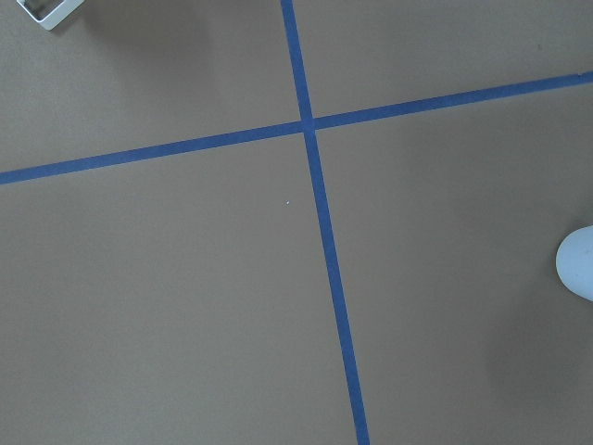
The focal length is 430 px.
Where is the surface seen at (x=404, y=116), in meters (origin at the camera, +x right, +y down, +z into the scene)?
(0.091, -0.092, 0.363)

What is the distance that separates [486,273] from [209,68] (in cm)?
29.0

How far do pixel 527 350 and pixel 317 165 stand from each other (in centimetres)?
23.4

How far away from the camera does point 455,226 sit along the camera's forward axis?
361mm

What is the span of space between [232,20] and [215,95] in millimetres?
66

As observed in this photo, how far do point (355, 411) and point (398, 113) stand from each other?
0.825ft

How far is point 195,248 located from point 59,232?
0.382 feet

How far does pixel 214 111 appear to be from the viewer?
36.5 centimetres

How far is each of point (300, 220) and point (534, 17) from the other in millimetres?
263

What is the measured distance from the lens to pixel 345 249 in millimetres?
362

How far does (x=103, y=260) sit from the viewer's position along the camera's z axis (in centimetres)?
36.3

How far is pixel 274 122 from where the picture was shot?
36.4 centimetres

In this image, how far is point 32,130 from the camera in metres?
0.366

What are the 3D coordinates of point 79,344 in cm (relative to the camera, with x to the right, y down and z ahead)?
(-18.3, 10.0, 36.2)

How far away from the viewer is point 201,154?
36.4 centimetres

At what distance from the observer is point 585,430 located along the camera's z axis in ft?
1.170

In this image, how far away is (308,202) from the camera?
1.190 ft

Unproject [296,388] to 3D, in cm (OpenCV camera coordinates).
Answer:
(0.0, 13.7, 35.9)
